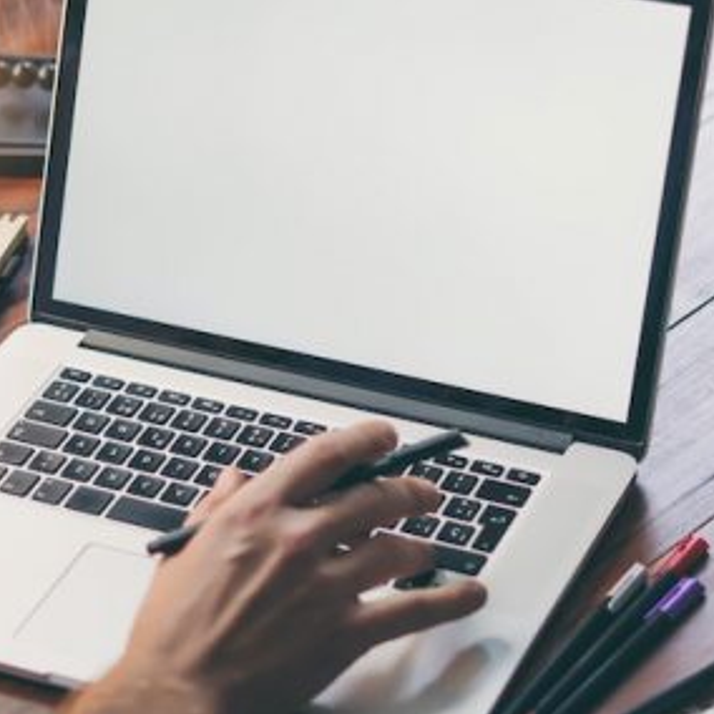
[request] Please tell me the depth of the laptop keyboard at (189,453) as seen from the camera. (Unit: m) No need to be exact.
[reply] 1.30 metres
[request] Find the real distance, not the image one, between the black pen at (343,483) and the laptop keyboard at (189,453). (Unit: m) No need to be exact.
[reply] 0.11 metres
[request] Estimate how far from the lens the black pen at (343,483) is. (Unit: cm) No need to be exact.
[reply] 122 centimetres
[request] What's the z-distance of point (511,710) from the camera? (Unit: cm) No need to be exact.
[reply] 118 centimetres
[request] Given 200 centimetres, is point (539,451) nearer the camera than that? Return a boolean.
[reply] true
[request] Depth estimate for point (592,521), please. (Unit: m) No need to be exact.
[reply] 1.26 metres
